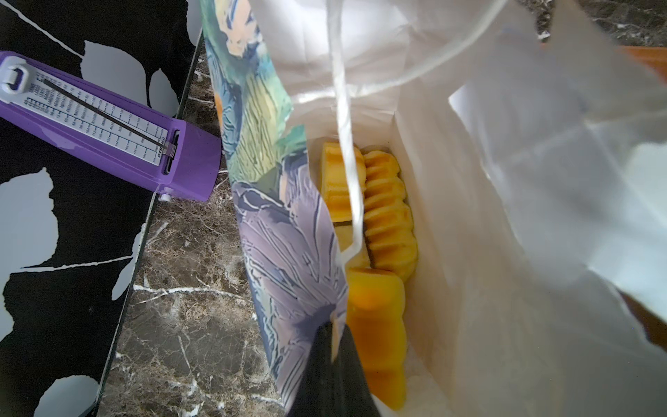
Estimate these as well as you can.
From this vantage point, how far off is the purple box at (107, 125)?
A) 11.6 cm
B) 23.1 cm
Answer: B)
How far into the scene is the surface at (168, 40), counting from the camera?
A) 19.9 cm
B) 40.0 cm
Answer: B)
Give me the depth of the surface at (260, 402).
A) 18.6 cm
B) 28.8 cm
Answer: B)
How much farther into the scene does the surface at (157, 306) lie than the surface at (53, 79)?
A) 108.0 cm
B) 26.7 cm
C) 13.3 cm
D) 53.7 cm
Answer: C)
